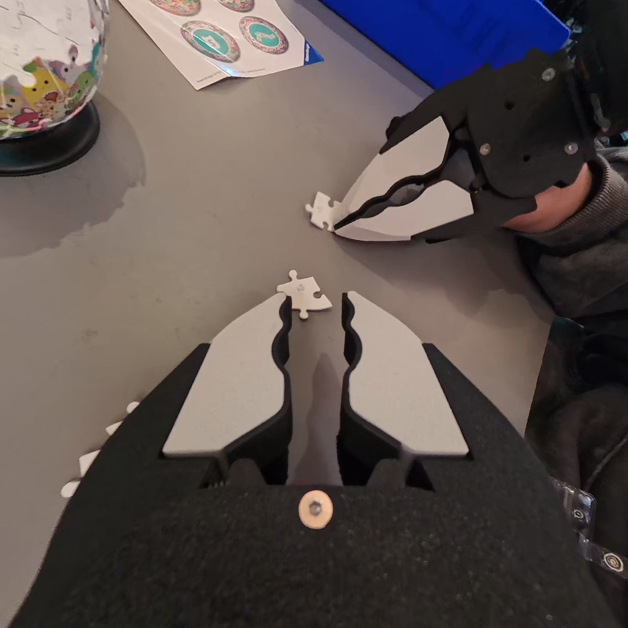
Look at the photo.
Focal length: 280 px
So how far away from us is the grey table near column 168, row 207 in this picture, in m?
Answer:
0.179 m
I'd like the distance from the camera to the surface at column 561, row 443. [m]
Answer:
0.243 m
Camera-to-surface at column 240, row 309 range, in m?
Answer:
0.174 m
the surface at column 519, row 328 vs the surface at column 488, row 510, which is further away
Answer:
the surface at column 519, row 328
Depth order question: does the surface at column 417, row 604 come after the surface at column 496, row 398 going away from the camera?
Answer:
no
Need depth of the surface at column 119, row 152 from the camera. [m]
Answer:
0.179 m
